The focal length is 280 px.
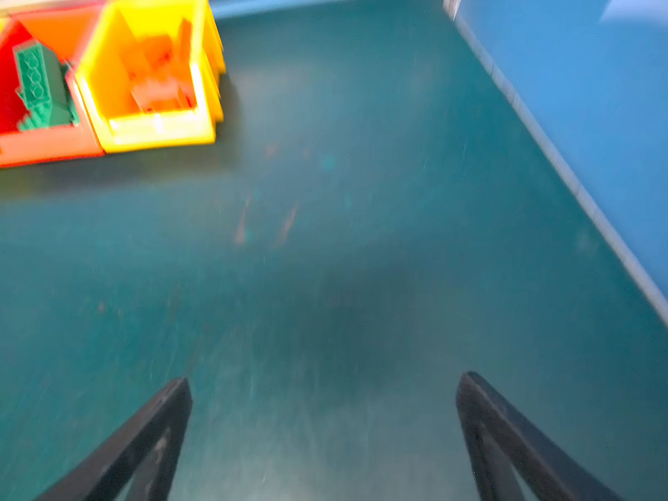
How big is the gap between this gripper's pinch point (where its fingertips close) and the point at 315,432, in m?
0.139

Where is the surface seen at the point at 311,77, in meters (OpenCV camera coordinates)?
(-0.031, -0.220, 0.366)

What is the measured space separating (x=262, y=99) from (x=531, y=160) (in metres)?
0.321

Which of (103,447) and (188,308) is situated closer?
(103,447)

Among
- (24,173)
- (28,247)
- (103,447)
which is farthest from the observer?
(24,173)

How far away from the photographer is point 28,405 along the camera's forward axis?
20.9 centimetres

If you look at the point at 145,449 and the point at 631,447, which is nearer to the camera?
the point at 145,449

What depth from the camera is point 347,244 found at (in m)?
0.272

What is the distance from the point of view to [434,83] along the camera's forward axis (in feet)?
1.198

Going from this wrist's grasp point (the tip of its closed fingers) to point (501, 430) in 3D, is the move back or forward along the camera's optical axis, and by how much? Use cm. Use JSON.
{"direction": "back", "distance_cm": 1.7}

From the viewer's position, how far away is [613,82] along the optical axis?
0.890 feet

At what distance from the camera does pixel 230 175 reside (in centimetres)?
30.0

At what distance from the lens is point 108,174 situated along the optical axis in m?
0.296

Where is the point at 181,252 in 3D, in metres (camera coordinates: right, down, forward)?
(-0.149, 0.001, 0.263)

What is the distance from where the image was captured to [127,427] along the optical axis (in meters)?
0.068

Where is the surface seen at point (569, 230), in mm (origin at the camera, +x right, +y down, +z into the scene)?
(223, -19, 284)

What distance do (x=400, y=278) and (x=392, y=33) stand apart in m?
0.357

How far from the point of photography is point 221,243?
269mm

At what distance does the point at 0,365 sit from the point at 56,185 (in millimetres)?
176

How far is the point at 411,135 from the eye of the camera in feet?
1.076

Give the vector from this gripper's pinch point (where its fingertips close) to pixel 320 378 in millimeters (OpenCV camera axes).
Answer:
(-3, 48, 129)

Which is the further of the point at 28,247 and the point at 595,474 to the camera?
the point at 28,247

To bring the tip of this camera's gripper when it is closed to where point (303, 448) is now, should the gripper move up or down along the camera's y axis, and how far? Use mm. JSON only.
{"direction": "down", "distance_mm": 87}

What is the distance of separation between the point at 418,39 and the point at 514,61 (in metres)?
0.129

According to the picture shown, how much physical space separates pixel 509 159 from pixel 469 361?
0.691 ft

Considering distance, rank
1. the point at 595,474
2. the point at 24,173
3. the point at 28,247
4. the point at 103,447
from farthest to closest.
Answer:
the point at 24,173 → the point at 28,247 → the point at 595,474 → the point at 103,447

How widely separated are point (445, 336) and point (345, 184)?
0.537 ft
